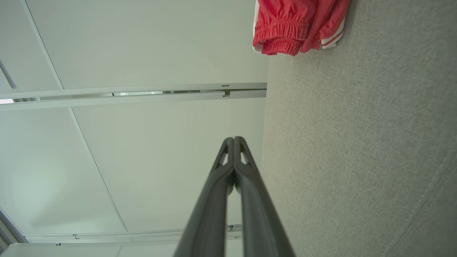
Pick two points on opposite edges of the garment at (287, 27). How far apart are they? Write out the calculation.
Physical size ~ 12.0 cm
Edges: (253, 27), (343, 27)
Size in pixels = 343 - 253 = 90 px
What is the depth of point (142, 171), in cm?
99.3
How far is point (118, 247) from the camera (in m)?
1.221
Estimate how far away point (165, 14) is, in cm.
68.9
